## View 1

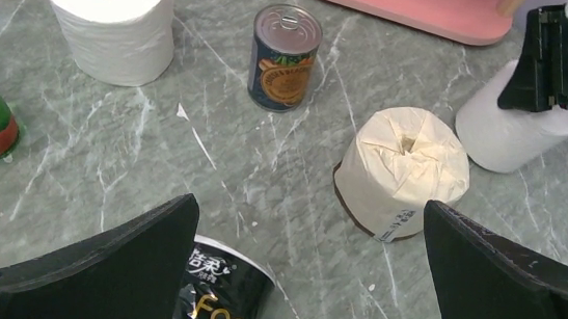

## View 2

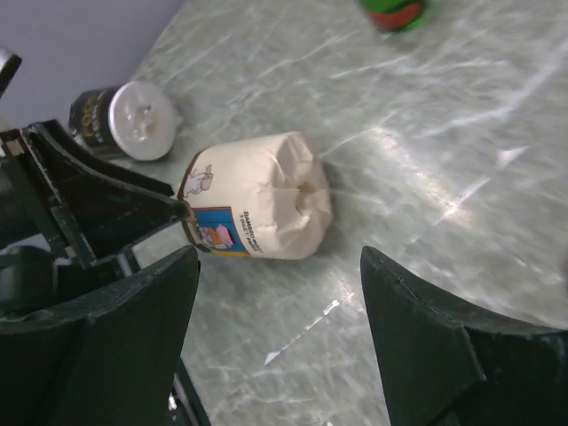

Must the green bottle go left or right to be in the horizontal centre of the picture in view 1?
right
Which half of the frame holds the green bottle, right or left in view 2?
right
